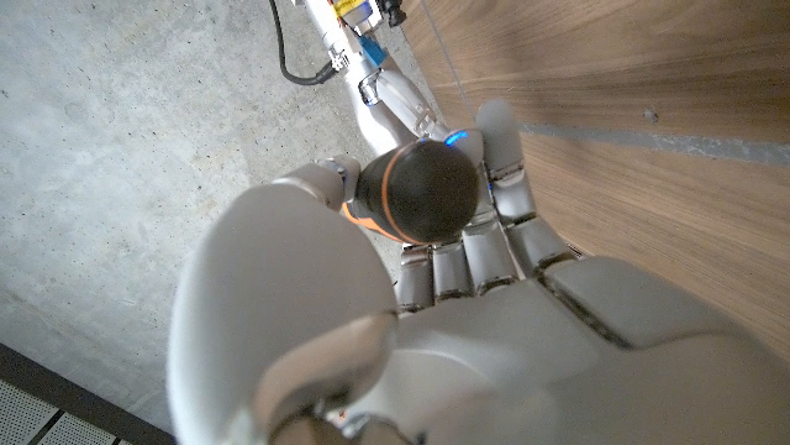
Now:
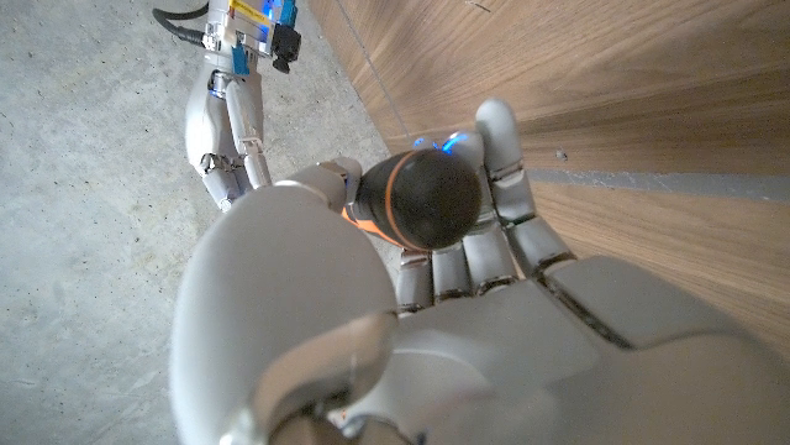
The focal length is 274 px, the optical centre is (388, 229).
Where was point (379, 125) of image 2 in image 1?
[427, 70]
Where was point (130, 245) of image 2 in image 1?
[194, 192]
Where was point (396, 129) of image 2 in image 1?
[446, 76]
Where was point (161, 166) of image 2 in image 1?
[214, 117]
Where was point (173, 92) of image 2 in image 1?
[221, 40]
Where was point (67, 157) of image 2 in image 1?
[136, 109]
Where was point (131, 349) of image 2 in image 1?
hidden
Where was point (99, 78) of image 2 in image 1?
[154, 28]
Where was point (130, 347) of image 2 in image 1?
hidden
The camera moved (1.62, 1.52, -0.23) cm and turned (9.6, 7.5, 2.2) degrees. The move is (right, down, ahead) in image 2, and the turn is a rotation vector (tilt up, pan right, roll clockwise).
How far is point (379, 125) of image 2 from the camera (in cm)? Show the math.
Match in image 1: (427, 70)
Lens distortion: small, but non-square pixels can throw off triangulation
Estimated depth: about 82.1 cm
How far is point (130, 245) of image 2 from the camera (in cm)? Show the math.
Match in image 1: (194, 192)
Lens distortion: small
Corrected for the turn = (194, 192) rotated by (-9.6, -7.5, -2.2) degrees = (135, 246)
Disparity in x = 135 - 130 = 5 px, too small to triangulate
Estimated depth: about 75.2 cm
